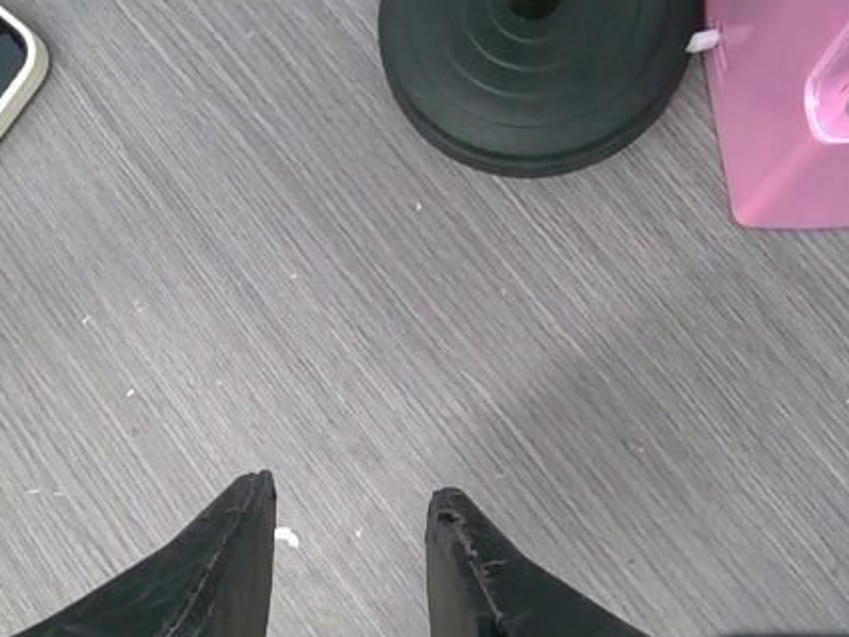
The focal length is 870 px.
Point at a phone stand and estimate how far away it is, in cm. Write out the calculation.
Position in the image: (531, 79)
Edge pixels: (381, 49), (685, 49)
Span in the image = 685 - 381 = 304 px
True span ≈ 10.6 cm
Distance = focal length · true span / span in the image = 870 · 10.6 / 304 = 30.3 cm
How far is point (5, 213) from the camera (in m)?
0.352
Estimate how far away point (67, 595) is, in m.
0.340
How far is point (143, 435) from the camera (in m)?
0.337
